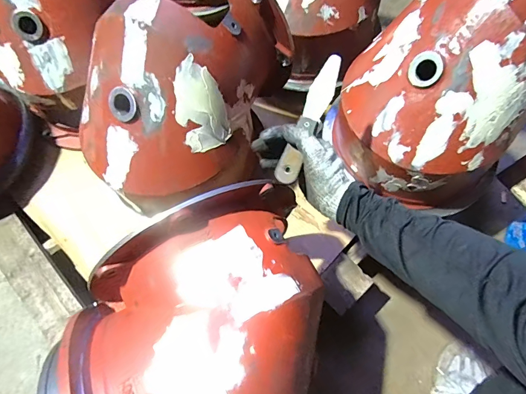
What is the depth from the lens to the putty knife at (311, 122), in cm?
47.0
